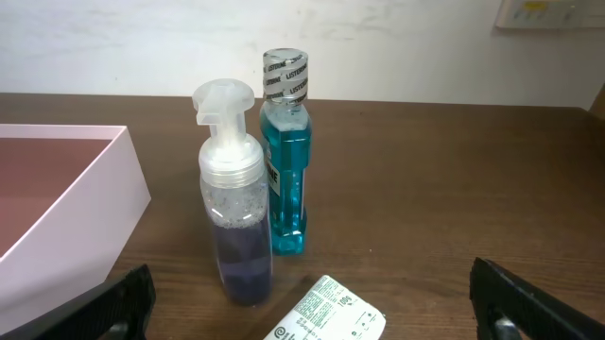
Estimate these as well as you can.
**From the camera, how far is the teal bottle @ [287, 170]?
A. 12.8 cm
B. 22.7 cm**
B

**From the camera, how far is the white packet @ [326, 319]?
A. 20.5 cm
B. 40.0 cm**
A

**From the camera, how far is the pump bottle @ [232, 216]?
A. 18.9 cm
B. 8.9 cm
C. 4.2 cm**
A

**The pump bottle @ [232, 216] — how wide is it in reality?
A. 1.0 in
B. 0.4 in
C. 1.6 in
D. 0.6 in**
C

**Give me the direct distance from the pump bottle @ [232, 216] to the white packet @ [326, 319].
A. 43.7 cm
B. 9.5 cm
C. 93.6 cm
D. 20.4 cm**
B

